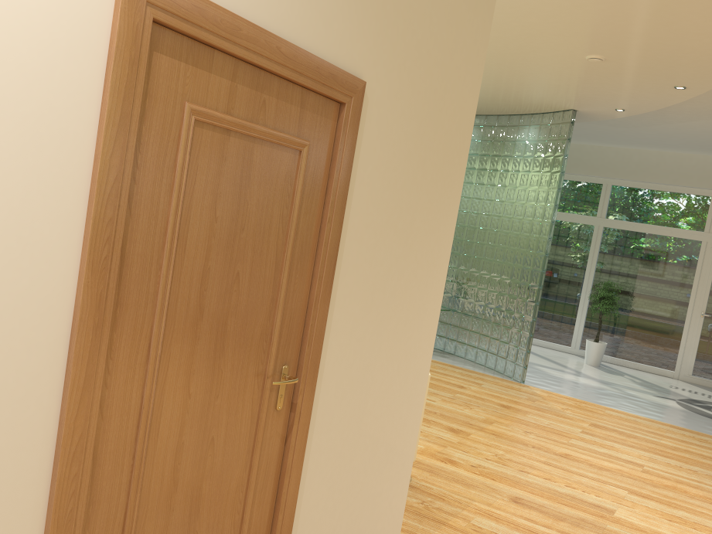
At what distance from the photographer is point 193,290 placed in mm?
1856

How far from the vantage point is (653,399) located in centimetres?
874

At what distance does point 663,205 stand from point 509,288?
12.6ft

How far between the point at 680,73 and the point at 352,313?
4.76 m

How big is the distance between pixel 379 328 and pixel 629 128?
793 centimetres

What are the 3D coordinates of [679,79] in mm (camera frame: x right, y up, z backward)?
(2889, 1672, -6139)

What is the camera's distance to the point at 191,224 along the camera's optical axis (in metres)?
1.80

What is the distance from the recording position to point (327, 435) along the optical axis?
2.60 meters

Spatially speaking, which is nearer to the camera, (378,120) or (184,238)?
(184,238)

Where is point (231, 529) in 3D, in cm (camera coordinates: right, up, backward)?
(-40, -85, -220)

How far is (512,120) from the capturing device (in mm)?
9128

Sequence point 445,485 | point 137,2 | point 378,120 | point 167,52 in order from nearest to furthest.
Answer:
1. point 137,2
2. point 167,52
3. point 378,120
4. point 445,485

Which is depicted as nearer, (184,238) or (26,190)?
(26,190)

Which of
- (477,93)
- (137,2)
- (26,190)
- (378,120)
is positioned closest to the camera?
(26,190)

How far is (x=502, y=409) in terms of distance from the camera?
6.88 m

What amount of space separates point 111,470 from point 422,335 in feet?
5.71

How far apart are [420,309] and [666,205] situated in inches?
361

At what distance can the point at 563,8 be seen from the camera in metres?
4.86

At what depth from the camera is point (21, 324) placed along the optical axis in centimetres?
143

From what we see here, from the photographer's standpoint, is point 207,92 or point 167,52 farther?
point 207,92

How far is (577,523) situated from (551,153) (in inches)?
206

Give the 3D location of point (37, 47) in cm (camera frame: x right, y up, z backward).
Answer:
(-62, 43, -135)

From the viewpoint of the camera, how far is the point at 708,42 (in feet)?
16.5
